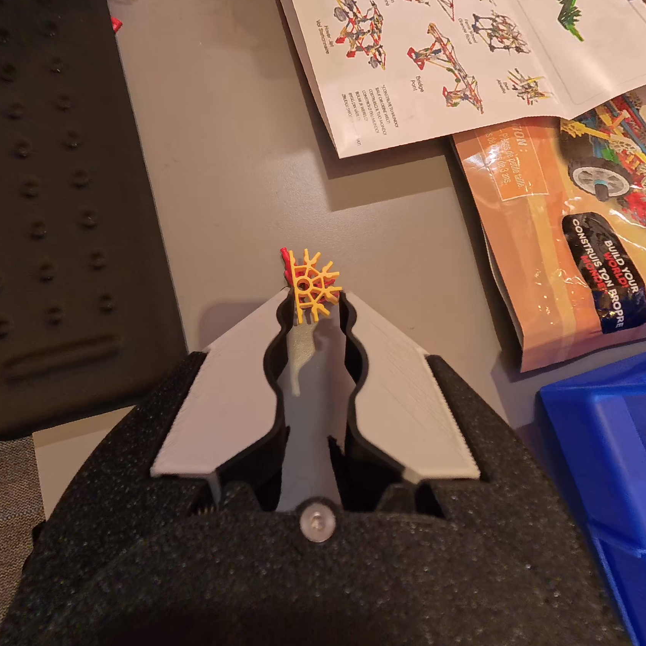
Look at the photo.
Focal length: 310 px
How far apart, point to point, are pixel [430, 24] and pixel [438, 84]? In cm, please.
4.0 cm

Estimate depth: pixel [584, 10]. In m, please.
0.191 m

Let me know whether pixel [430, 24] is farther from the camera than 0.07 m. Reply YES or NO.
YES

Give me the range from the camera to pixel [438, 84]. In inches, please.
6.7 in

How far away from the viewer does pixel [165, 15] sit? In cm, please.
19.1 cm

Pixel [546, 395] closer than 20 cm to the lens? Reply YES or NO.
YES

